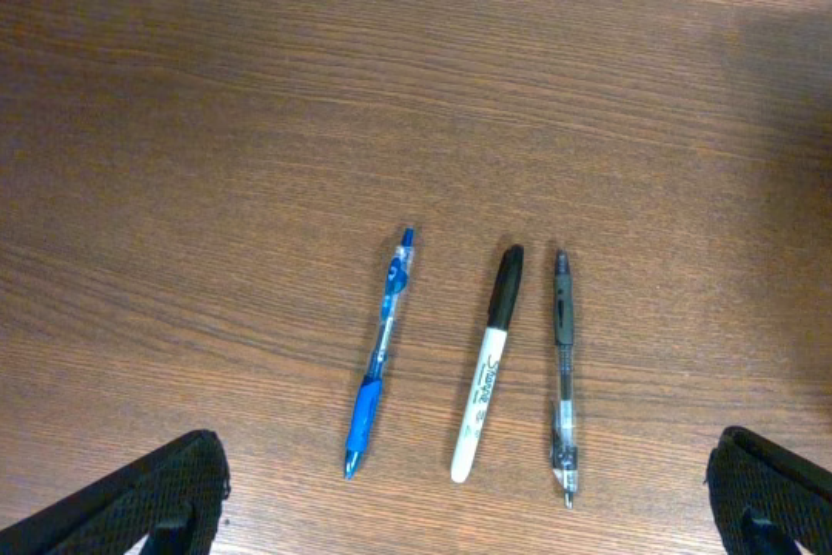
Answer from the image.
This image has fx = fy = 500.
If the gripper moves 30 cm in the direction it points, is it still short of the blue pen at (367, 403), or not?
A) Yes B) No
B)

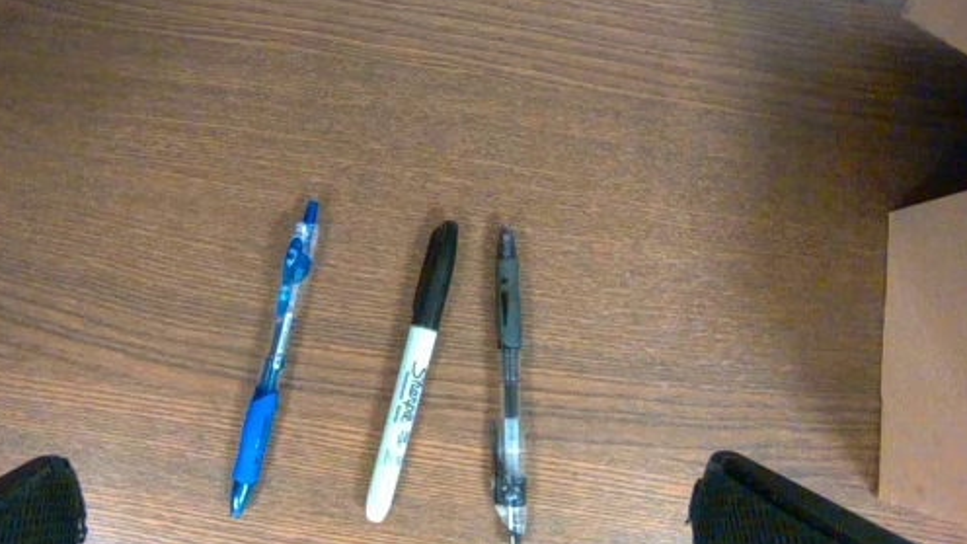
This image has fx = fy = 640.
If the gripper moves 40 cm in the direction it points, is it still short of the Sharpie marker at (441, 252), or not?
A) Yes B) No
B)

